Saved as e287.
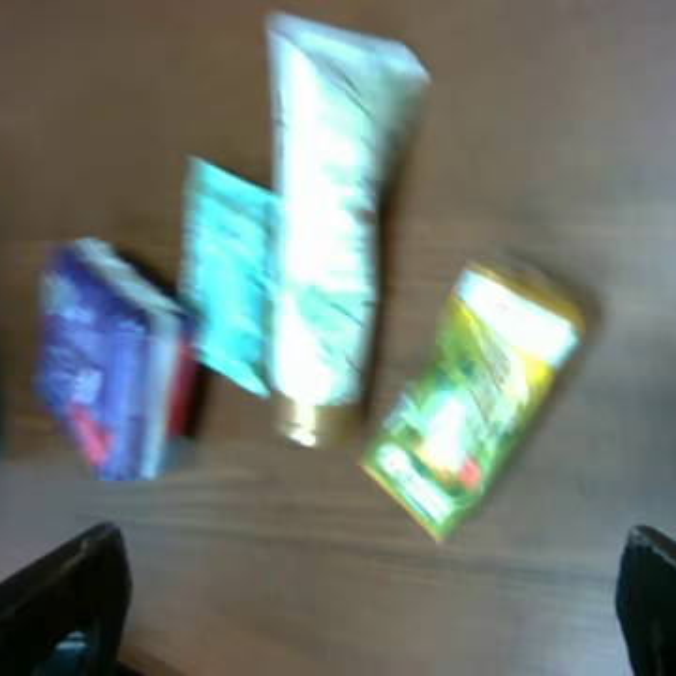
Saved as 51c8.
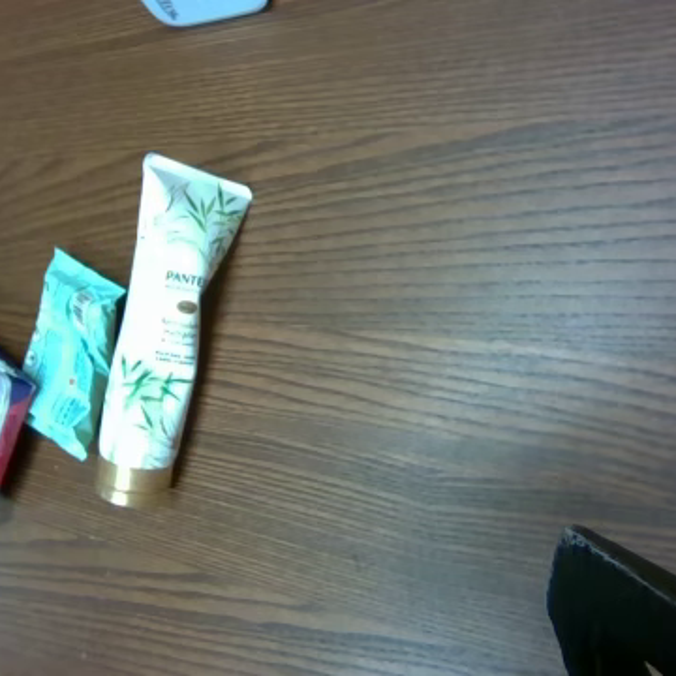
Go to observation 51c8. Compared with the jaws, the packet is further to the left in the image.
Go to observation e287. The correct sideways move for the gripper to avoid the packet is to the left.
